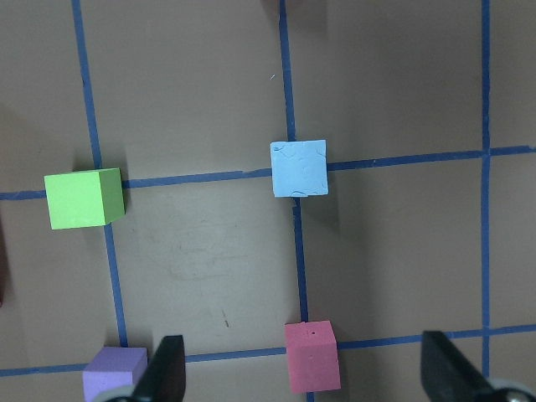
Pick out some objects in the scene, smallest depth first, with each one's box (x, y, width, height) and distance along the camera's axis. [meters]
light blue block: [271, 140, 57, 57], 0.420 m
green block: [44, 168, 81, 61], 0.424 m
pink block: [285, 321, 56, 73], 0.456 m
purple block: [83, 347, 64, 55], 0.466 m

